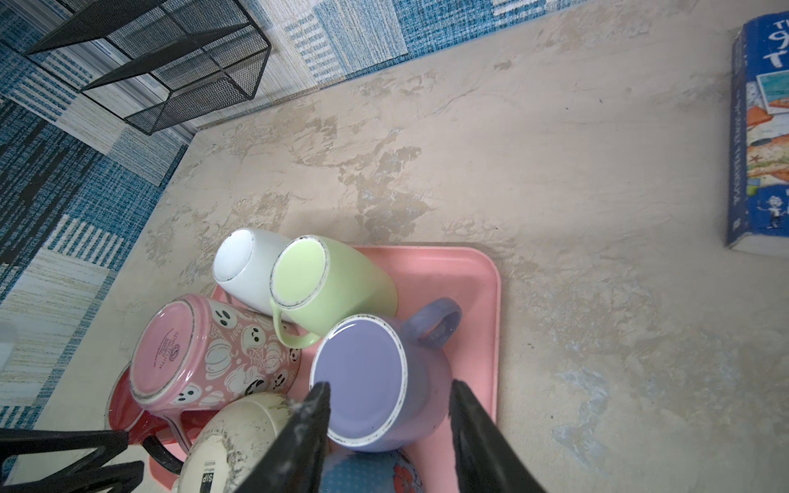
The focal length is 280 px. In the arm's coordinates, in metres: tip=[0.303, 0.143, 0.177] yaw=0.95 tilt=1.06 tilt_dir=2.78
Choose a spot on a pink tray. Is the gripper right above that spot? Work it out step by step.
Pink tray: pixel (431, 272)
Where the gripper would land: (471, 409)
Error right in the image: about -0.021 m
Error up in the image: about 0.114 m
Image right, in the arm's axes = (cos(yaw), sin(yaw)) = (cos(0.95), sin(0.95)) = (0.582, 0.813)
Image up, in the arm's axes = (-sin(yaw), cos(yaw)) = (-0.813, 0.582)
Move = error right * image right + error up * image up = -0.021 * (0.582, 0.813) + 0.114 * (-0.813, 0.582) = (-0.105, 0.049) m
New position = tip + move = (0.303, 0.143) + (-0.105, 0.049) = (0.198, 0.192) m
Distance to move = sqrt((-0.105)^2 + 0.049^2) = 0.116 m
Lined up (within 0.02 m)? 0.116 >= 0.02, so no
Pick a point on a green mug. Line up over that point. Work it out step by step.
Green mug: pixel (327, 283)
Where the gripper would land: (471, 409)
Error right in the image: about -0.072 m
Error up in the image: about 0.074 m
Image right, in the arm's axes = (cos(yaw), sin(yaw)) = (cos(0.95), sin(0.95)) = (0.582, 0.813)
Image up, in the arm's axes = (-sin(yaw), cos(yaw)) = (-0.813, 0.582)
Move = error right * image right + error up * image up = -0.072 * (0.582, 0.813) + 0.074 * (-0.813, 0.582) = (-0.102, -0.015) m
New position = tip + move = (0.303, 0.143) + (-0.102, -0.015) = (0.201, 0.128) m
Distance to move = sqrt((-0.102)^2 + (-0.015)^2) = 0.103 m
Lined up before moving (within 0.02 m)? 0.103 >= 0.02, so no
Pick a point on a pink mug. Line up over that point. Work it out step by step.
Pink mug: pixel (209, 356)
Where the gripper would land: (471, 409)
Error right in the image: about -0.177 m
Error up in the image: about 0.036 m
Image right, in the arm's axes = (cos(yaw), sin(yaw)) = (cos(0.95), sin(0.95)) = (0.582, 0.813)
Image up, in the arm's axes = (-sin(yaw), cos(yaw)) = (-0.813, 0.582)
Move = error right * image right + error up * image up = -0.177 * (0.582, 0.813) + 0.036 * (-0.813, 0.582) = (-0.132, -0.123) m
New position = tip + move = (0.303, 0.143) + (-0.132, -0.123) = (0.171, 0.020) m
Distance to move = sqrt((-0.132)^2 + (-0.123)^2) = 0.180 m
Lined up before moving (within 0.02 m)? 0.180 >= 0.02, so no
